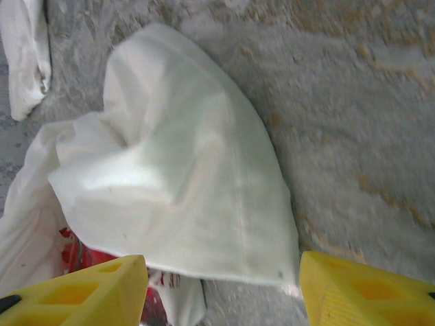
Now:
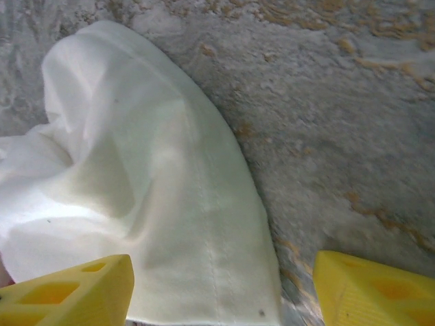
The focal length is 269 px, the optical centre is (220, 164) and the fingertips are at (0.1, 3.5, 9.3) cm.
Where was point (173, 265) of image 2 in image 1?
[209, 229]
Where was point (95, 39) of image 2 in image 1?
[152, 42]
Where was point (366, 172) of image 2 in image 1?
[374, 159]
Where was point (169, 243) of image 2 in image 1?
[207, 210]
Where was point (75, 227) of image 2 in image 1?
[131, 195]
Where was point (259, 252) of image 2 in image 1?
[280, 222]
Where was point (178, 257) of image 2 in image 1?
[213, 222]
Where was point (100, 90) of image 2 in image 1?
[159, 84]
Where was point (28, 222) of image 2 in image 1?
[92, 190]
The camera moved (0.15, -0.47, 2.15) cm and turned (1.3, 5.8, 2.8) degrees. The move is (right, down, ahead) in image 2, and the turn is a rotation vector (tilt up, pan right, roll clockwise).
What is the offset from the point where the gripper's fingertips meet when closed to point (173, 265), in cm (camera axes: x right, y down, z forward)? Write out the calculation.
Match in image 1: (209, 229)
Lens distortion: small
Without the rotation = (209, 229) rotated by (-1.3, -5.8, -2.8) degrees = (185, 237)
Disparity in y = 237 - 265 = -28 px
Pixels from centre = 237 - 164 = 73 px
Depth = (focal length · move down - pixels from centre · move ahead) / disparity = (269 · (-0.47) - 73 · 2.15) / (-28) = (-126.43 - 156.95) / (-28) = -283.38 / (-28) = 10.1 cm
Right of the camera = (x - centre x) · depth / focal length = (173 - 220) · 10.1 / 269 = -1.8 cm
Down from the camera = (y - centre y) · depth / focal length = (265 - 164) · 10.1 / 269 = 3.8 cm
From the fingertips = (right, down, depth) - fingertips = (-1.8, 3.8, 10.1) - (0.1, 3.5, 9.3) = (-1.9, 0.3, 0.8) cm
If I closed now, would that point be between the fingertips? maybe
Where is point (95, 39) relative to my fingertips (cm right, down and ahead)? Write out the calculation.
Match in image 1: (152, 42)
Lens distortion: small
Without the rotation = (152, 42) rotated by (-1.3, -5.8, -2.8) degrees = (117, 50)
Disparity in x = 117 - 95 = 22 px
Pixels from centre = 117 - 220 = -103 px
Depth = (focal length · move right - pixels from centre · move ahead) / disparity = (269 · 0.15 - (-103) · 2.15) / 22 = (40.35 - (-221.45)) / 22 = 261.8 / 22 = 11.9 cm
Right of the camera = (x - centre x) · depth / focal length = (95 - 220) · 11.9 / 269 = -5.5 cm
Down from the camera = (y - centre y) · depth / focal length = (39 - 164) · 11.9 / 269 = -5.5 cm
From the fingertips = (right, down, depth) - fingertips = (-5.5, -5.5, 11.9) - (0.1, 3.5, 9.3) = (-5.6, -9.0, 2.6) cm
If I closed now, would that point be between the fingertips? no
